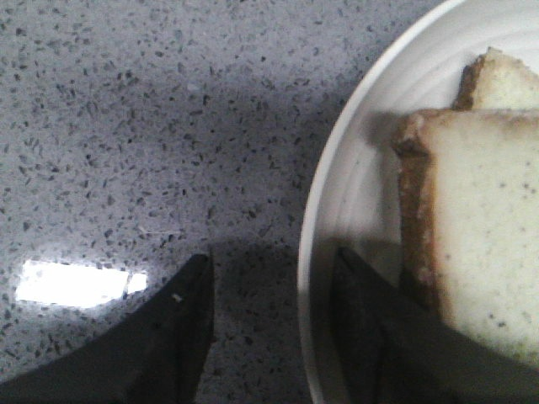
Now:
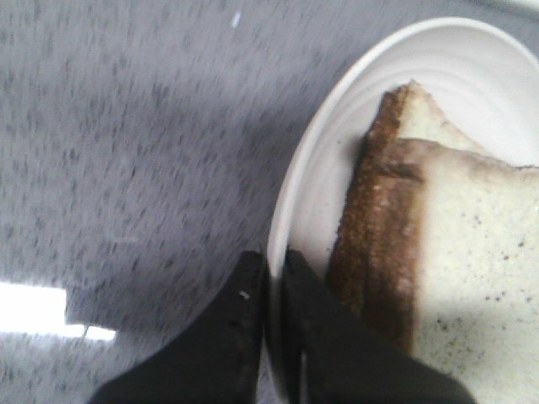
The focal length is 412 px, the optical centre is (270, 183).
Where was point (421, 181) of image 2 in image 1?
moved
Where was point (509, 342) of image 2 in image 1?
out of view
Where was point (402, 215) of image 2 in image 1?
moved
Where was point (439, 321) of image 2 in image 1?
moved
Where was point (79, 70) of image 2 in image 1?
out of view
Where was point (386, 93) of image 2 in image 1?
moved
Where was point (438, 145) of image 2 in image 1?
moved
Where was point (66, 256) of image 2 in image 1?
[124, 202]
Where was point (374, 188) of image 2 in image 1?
moved
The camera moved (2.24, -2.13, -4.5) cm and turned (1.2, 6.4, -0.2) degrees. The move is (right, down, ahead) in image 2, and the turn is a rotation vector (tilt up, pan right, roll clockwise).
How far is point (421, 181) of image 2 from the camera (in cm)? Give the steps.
In image 1: it moved, so can't triangulate
Estimated depth ≈ 13.1 cm
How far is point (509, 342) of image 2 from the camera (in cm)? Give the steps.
In image 1: out of view, so can't triangulate
Estimated depth ≈ 13.7 cm
